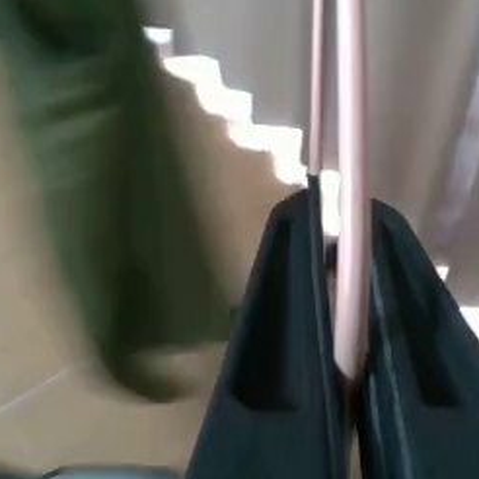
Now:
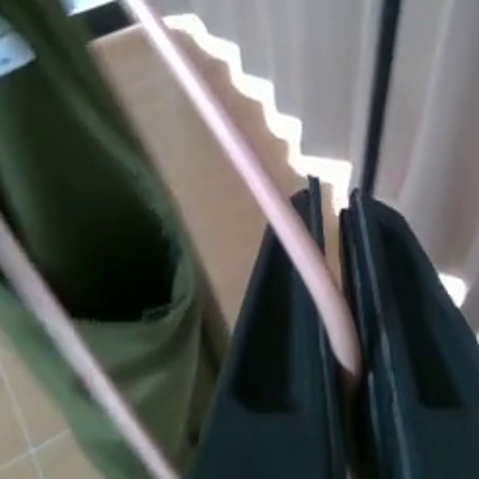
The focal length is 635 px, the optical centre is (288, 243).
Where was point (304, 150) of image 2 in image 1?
[256, 121]
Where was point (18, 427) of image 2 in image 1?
out of view
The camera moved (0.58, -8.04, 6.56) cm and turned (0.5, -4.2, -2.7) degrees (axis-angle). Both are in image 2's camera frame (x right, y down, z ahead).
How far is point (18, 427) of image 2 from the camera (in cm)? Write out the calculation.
In image 1: out of view, so can't triangulate
Estimated depth ≈ 115.3 cm
